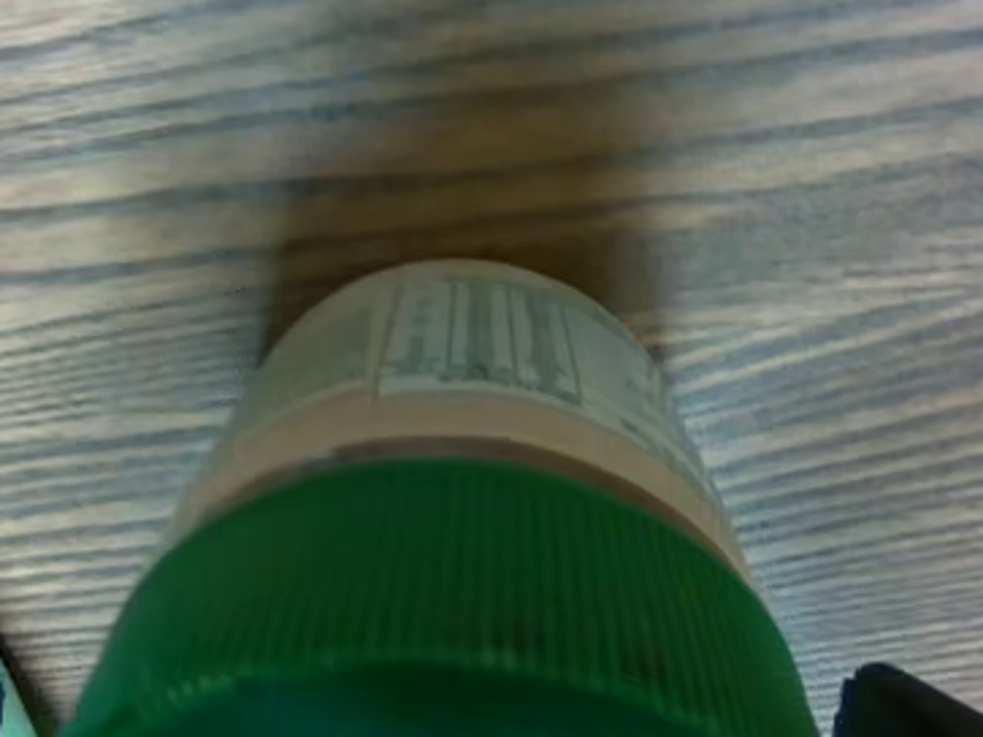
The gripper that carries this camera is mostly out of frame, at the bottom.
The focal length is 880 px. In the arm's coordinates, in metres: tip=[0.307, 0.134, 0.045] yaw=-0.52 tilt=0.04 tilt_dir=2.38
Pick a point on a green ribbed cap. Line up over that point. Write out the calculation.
Green ribbed cap: at (437, 657)
Going straight down, the gripper lands at: (434, 469)
Offset right in the picture: about 0.002 m
Offset up in the picture: about 0.033 m, ignoring height (the point only appears below the landing spot because of the viewpoint)
Picture right, in the arm's axes = (cos(yaw), sin(yaw)) = (cos(-0.52), sin(-0.52)) = (0.868, -0.497)
Picture up, in the arm's axes = (-sin(yaw), cos(yaw)) = (0.497, 0.868)
Move = offset right * picture right + offset up * picture up = 0.002 * (0.868, -0.497) + 0.033 * (0.497, 0.868) = (0.018, 0.028) m
Goal = tip + move = (0.307, 0.134) + (0.018, 0.028) = (0.325, 0.162) m
Length of the move = sqrt(0.018^2 + 0.028^2) = 0.033 m
Lined up before the move (within 0.02 m)? 0.033 >= 0.02, so no
